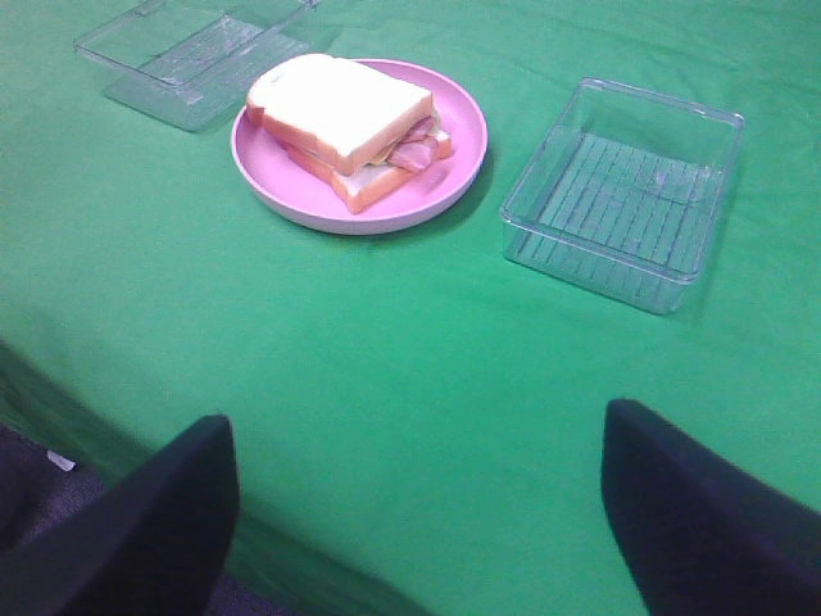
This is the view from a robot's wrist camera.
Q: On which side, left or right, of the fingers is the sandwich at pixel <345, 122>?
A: left
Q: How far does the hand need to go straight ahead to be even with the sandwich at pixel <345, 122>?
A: 15.7 inches
